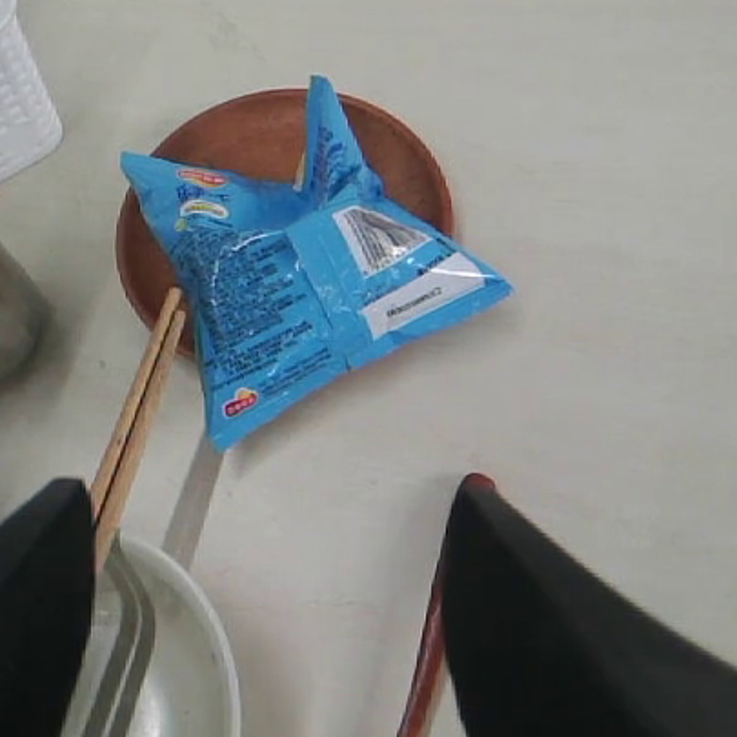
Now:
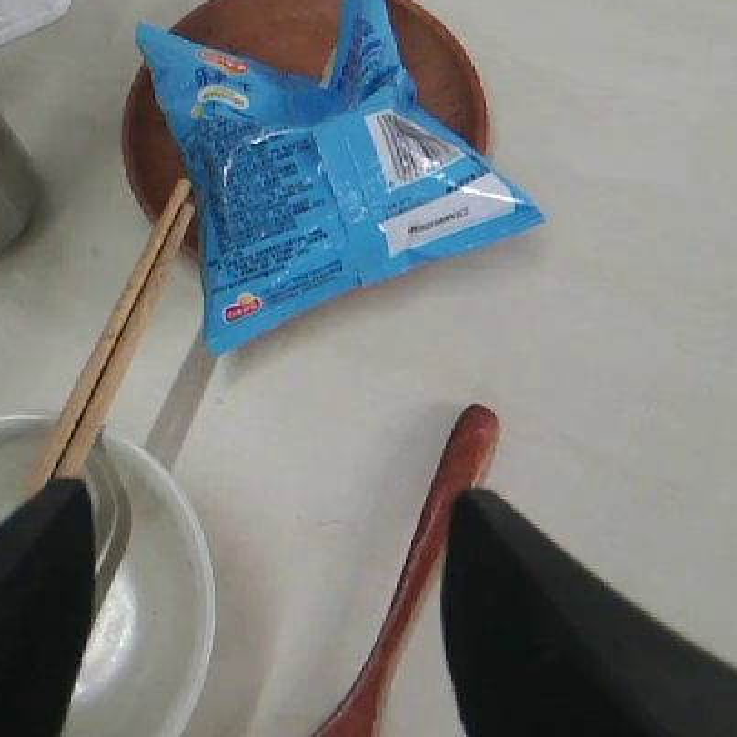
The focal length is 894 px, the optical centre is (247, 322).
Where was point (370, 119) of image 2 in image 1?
[338, 216]
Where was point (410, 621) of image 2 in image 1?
[434, 693]
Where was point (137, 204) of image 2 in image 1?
[136, 315]
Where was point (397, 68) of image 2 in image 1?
[360, 167]
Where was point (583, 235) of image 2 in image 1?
[556, 302]
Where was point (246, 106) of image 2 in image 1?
[225, 215]
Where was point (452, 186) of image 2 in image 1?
[422, 269]
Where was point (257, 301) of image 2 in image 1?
[254, 394]
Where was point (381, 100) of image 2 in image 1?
[346, 198]
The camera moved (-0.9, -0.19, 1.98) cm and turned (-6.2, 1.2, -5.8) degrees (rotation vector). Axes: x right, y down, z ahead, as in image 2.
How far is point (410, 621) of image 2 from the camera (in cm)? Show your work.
Match in image 1: (434, 693)
Lens distortion: small
Without the rotation = (434, 693) rotated by (6.2, -1.2, 5.8) degrees = (376, 598)
Shift in x = 376 − 410 = -34 px
Pixels from centre = 376 − 247 = 129 px
Depth = (focal length × move right − pixels from centre × move ahead) ÷ shift = (894 × (-0.9) − 129 × 1.98) ÷ (-34) = (-804.6 − 255.42) ÷ (-34) = -1060.02 ÷ (-34) = 31.2 cm
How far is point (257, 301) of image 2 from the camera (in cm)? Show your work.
Match in image 1: (254, 394)
Lens distortion: small
Without the rotation = (254, 394) rotated by (6.2, -1.2, 5.8) degrees = (233, 297)
Shift in x = 233 − 257 = -24 px
Pixels from centre = 233 − 247 = -14 px
Depth = (focal length × move right − pixels from centre × move ahead) ÷ shift = (894 × (-0.9) − (-14) × 1.98) ÷ (-24) = (-804.6 − (-27.72)) ÷ (-24) = -776.88 ÷ (-24) = 32.4 cm
